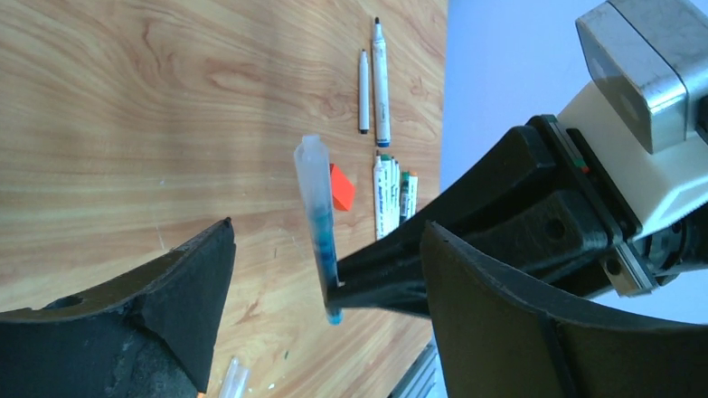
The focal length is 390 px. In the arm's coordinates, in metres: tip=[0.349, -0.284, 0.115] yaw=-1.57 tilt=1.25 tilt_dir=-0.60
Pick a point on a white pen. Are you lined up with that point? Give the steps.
White pen: pixel (379, 42)
Where the gripper would land, going straight down: (320, 229)
Error right in the image ≈ 0.255 m
Error up in the image ≈ 0.171 m
Image right, in the arm's axes = (cos(yaw), sin(yaw)) = (cos(-1.57), sin(-1.57)) = (0.001, -1.000)
Image up, in the arm's axes = (-sin(yaw), cos(yaw)) = (1.000, 0.001)
Move = error right × image right + error up × image up = 0.255 × (0.001, -1.000) + 0.171 × (1.000, 0.001) = (0.171, -0.255) m
Goal = tip + move = (0.349, -0.284) + (0.171, -0.255) = (0.520, -0.539) m
Distance to move = √(0.171² + (-0.255)²) = 0.307 m
Lined up (within 0.02 m)? 0.307 ≥ 0.02, so no
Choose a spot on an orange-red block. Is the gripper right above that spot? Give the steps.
Orange-red block: pixel (344, 190)
Where the gripper would land, going straight down: (320, 229)
Error right in the image ≈ 0.189 m
Error up in the image ≈ 0.014 m
Image right, in the arm's axes = (cos(yaw), sin(yaw)) = (cos(-1.57), sin(-1.57)) = (0.001, -1.000)
Image up, in the arm's axes = (-sin(yaw), cos(yaw)) = (1.000, 0.001)
Move = error right × image right + error up × image up = 0.189 × (0.001, -1.000) + 0.014 × (1.000, 0.001) = (0.014, -0.189) m
Goal = tip + move = (0.349, -0.284) + (0.014, -0.189) = (0.363, -0.473) m
Distance to move = √(0.014² + (-0.189)²) = 0.190 m
Lined up (within 0.02 m)? 0.190 ≥ 0.02, so no
